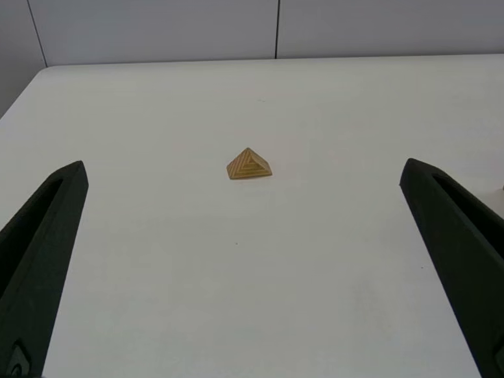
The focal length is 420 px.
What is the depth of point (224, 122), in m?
0.552
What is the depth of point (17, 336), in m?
0.075
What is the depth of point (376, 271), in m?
0.360
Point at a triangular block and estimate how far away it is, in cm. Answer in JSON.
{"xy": [249, 166], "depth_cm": 46.0}
